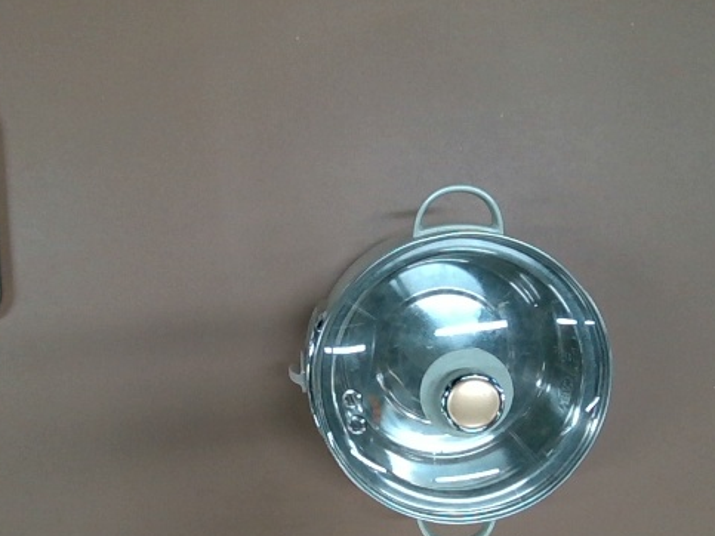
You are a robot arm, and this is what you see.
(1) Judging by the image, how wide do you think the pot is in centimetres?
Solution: Approximately 25.0 centimetres.
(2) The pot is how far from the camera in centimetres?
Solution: Approximately 41.9 centimetres.
